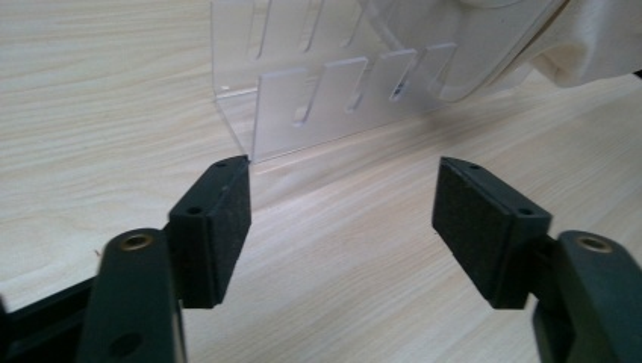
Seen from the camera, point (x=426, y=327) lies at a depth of 17 centimeters.
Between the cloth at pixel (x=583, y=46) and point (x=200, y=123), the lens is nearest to the cloth at pixel (x=583, y=46).
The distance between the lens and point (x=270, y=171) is 21 centimeters.
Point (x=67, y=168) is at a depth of 18 centimeters.
